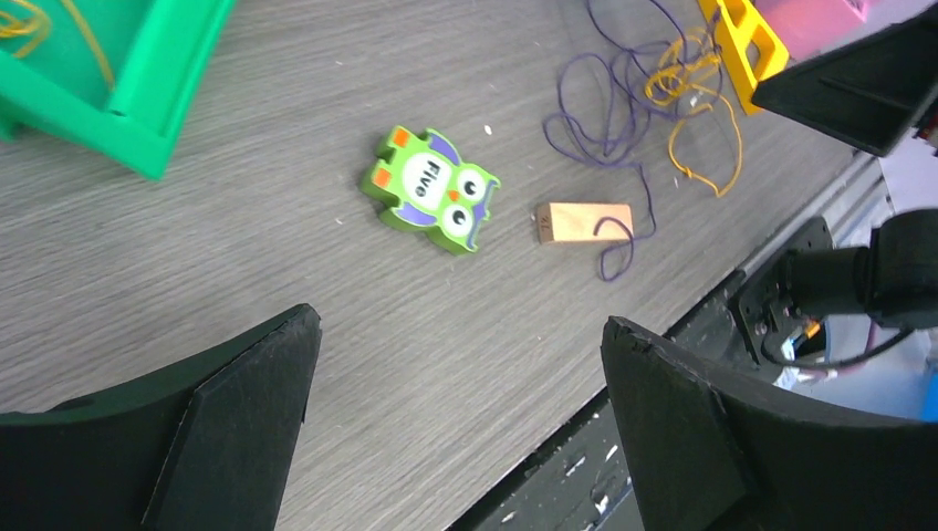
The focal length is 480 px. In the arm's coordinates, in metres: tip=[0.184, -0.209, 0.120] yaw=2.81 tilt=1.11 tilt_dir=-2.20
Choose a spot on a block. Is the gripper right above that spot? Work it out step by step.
Block: at (567, 220)
Spot straight below the gripper: (350, 332)
Offset right in the image ≈ 0.134 m
Offset up in the image ≈ 0.072 m
Image right, in the arm's axes = (cos(yaw), sin(yaw)) = (cos(2.81), sin(2.81)) = (-0.946, 0.326)
Image up, in the arm's axes = (-sin(yaw), cos(yaw)) = (-0.326, -0.946)
Move = offset right × image right + offset up × image up = 0.134 × (-0.946, 0.326) + 0.072 × (-0.326, -0.946) = (-0.150, -0.024) m
New position = tip + move = (0.184, -0.209) + (-0.150, -0.024) = (0.034, -0.233) m
Distance to move = √((-0.150)² + (-0.024)²) = 0.152 m
Lined up (within 0.02 m)? 0.152 ≥ 0.02, so no
